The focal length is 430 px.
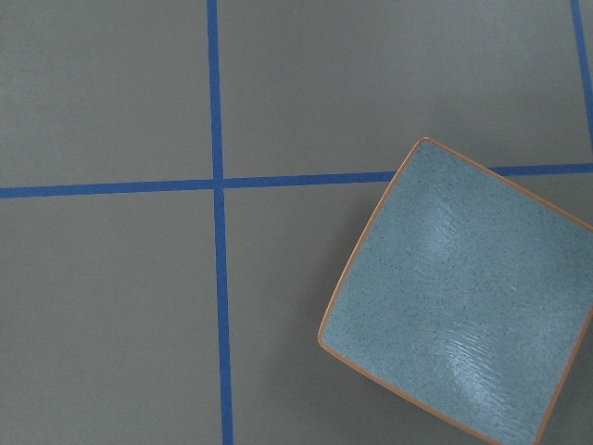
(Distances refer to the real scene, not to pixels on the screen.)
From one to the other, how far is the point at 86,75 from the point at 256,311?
0.295 meters

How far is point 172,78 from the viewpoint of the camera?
1.453 feet

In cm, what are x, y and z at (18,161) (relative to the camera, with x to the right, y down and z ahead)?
(-27.4, -6.2, 42.3)

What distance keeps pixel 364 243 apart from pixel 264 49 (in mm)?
235

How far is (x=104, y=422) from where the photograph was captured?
402 millimetres

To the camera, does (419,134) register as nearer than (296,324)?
No

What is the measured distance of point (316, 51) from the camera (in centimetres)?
45.6

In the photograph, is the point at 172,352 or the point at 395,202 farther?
the point at 172,352

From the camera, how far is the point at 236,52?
451 mm

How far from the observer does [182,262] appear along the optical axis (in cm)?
42.3

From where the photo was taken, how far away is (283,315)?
424 millimetres

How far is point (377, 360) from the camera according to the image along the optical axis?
0.364 meters

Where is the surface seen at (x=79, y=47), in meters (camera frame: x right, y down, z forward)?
(-0.223, -0.181, 0.440)

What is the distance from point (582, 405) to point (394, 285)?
0.797 ft

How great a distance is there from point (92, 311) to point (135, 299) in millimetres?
42

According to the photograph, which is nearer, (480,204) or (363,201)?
(480,204)

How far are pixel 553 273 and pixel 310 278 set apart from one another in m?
0.223

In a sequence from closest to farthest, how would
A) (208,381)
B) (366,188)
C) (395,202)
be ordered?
(395,202) → (208,381) → (366,188)

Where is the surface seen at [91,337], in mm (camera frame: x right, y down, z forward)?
(-195, 108, 409)

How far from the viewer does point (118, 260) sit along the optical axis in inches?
16.49

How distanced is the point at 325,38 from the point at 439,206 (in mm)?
218

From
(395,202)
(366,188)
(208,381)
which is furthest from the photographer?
(366,188)

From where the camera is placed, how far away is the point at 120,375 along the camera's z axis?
0.407 meters
